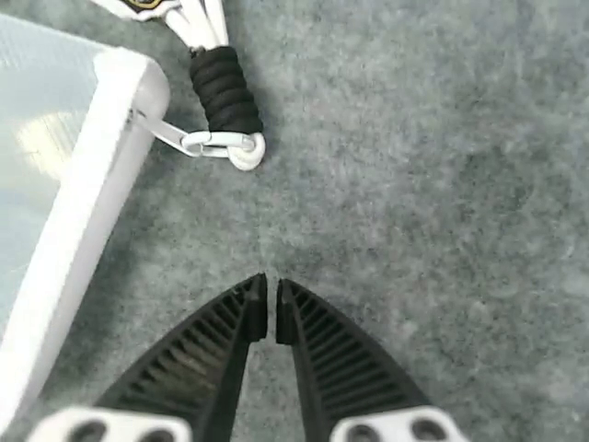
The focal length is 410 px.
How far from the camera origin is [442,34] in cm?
15.4

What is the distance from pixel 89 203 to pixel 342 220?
0.260ft

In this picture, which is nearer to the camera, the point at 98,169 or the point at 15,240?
the point at 98,169

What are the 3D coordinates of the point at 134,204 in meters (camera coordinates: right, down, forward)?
(-0.059, -0.006, 0.146)

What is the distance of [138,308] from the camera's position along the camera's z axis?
14.1cm

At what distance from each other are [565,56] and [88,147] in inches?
6.55

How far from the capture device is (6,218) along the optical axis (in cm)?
14.3

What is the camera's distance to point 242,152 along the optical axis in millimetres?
141

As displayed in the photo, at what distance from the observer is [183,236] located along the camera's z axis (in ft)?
0.47

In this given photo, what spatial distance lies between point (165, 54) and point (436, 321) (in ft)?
0.44

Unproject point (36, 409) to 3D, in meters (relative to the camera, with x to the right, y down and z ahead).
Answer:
(-0.088, 0.062, 0.136)

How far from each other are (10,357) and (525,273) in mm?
161

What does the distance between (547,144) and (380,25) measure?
74 millimetres

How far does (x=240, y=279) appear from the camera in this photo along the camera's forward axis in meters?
0.14

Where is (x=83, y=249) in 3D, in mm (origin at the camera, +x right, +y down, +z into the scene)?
(-65, 8, 123)

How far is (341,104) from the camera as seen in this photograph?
0.494 ft

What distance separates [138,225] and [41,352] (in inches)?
1.88

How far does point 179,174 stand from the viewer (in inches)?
5.80

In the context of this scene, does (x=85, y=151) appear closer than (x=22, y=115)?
Yes

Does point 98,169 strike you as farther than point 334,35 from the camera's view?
No

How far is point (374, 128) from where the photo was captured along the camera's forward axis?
14.9cm
